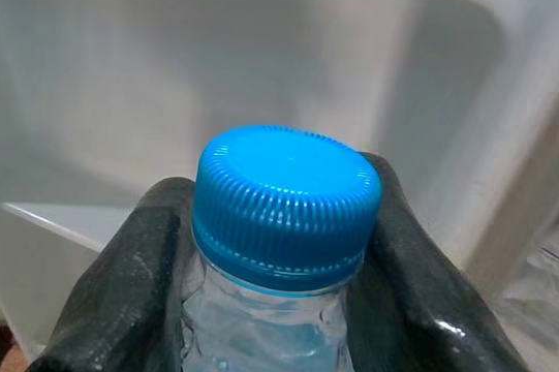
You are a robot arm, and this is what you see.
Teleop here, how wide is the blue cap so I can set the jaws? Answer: ~0.028 m.
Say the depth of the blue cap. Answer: ~0.060 m.
